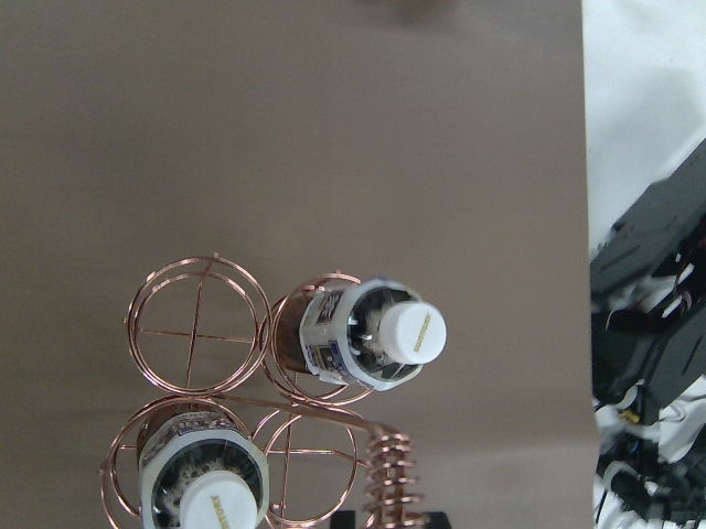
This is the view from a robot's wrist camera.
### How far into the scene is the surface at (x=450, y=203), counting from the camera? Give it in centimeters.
57.4 centimeters from the camera.

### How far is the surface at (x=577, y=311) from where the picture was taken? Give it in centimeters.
Estimated at 60.2 centimeters.

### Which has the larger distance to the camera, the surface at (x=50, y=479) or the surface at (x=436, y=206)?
I think the surface at (x=436, y=206).

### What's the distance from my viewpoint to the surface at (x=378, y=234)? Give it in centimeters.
Around 55.2 centimeters.

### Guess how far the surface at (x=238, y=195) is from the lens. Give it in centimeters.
Its depth is about 52.0 centimeters.

